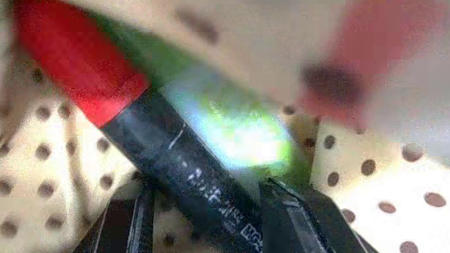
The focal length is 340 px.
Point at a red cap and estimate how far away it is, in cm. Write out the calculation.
Pixel: (71, 50)
Edge pixels: (48, 74), (97, 28)
Span in the image = sqrt((97 - 48)^2 + (74 - 28)^2) = 67 px
Actual span ≈ 1.7 cm
Depth = focal length * actual span / span in the image = 340 * 1.7 / 67 = 8.6 cm
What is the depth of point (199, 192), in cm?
9.2
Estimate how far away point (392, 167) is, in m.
0.092
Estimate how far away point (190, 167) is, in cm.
9.0
